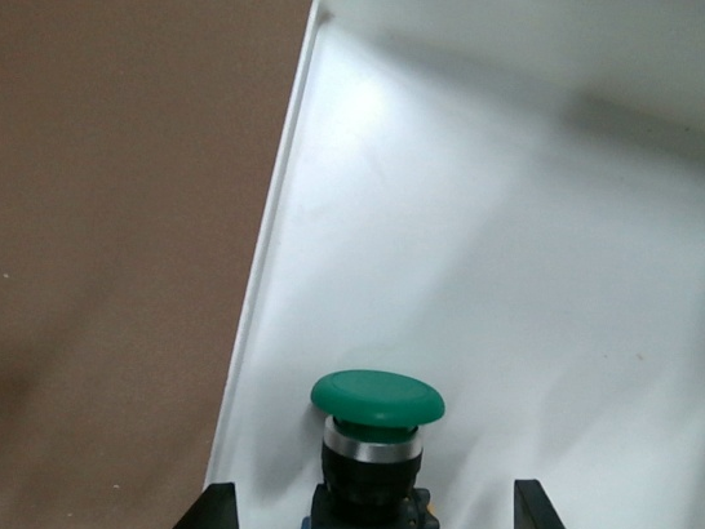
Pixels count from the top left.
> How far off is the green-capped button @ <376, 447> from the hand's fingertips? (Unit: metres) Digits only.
0.029
